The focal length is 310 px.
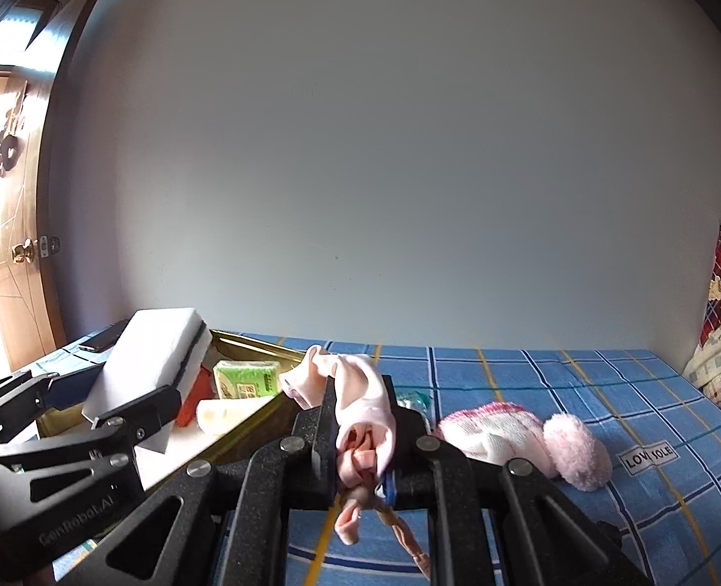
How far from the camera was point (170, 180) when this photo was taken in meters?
0.47

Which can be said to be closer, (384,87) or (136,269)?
(384,87)

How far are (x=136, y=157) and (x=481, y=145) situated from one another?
0.66 m

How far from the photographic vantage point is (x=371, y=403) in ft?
0.30

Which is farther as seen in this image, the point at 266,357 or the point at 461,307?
the point at 461,307

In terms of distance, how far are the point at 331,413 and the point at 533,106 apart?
50.3cm

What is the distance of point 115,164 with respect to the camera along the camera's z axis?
1.568ft

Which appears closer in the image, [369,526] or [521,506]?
[521,506]

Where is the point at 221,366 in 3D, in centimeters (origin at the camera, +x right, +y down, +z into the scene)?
(-14.2, 7.4, 28.2)

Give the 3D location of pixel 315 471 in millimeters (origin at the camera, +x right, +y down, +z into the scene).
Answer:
(-12, 47, 70)

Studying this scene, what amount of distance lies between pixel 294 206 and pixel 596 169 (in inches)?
19.64

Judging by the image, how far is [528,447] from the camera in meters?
0.18

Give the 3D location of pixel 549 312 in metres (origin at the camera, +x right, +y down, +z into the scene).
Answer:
(0.306, 0.028, 0.423)

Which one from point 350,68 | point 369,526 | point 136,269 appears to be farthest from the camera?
point 136,269

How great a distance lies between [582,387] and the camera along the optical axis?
1.024 feet

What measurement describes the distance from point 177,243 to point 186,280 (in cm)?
7.4

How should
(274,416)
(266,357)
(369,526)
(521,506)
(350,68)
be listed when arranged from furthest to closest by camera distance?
(350,68)
(266,357)
(274,416)
(369,526)
(521,506)

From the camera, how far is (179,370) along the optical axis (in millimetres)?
137

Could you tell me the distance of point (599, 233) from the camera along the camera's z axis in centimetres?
37.9

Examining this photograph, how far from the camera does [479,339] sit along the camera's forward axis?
17.72 inches

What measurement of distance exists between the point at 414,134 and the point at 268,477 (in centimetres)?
44.7

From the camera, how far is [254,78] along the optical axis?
40.5cm

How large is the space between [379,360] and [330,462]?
1.158 feet
